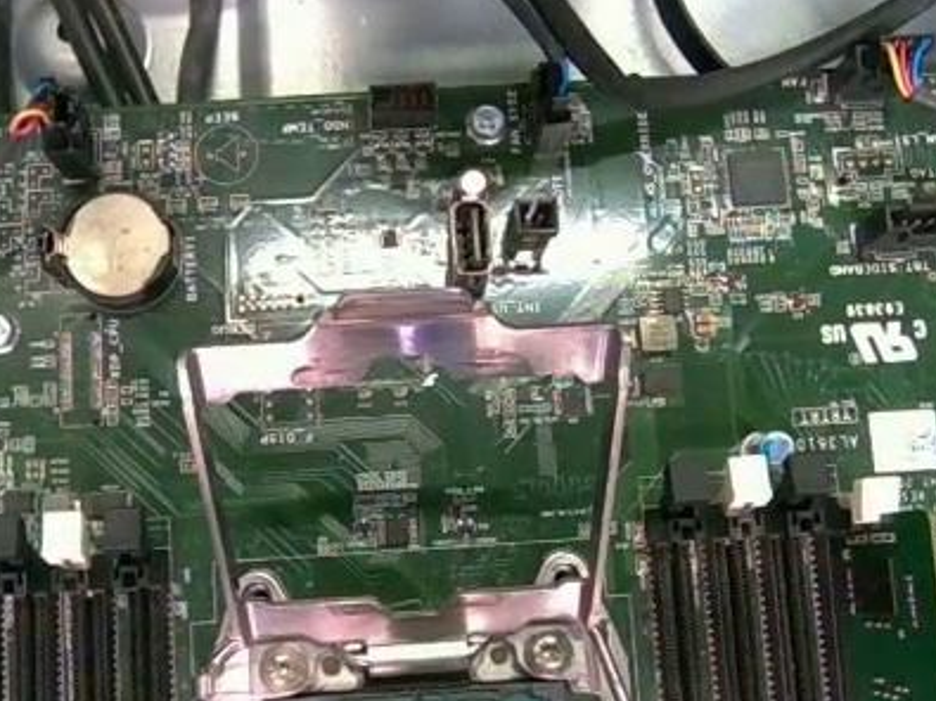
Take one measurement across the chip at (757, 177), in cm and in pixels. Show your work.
Physical span ≈ 1.2 cm
Edges: (755, 147), (760, 206)
Span in pixels = √((760 - 755)² + (206 - 147)²) = 59 px
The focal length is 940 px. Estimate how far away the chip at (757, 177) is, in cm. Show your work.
Distance = focal length · physical span / span in pixels = 940 · 1.2 / 59 = 19.1 cm
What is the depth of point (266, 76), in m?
0.199
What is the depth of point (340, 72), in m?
0.199
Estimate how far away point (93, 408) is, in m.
0.175
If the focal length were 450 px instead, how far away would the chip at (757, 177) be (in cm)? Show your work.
Distance = focal length · physical span / span in pixels = 450 · 1.2 / 59 = 9.2 cm
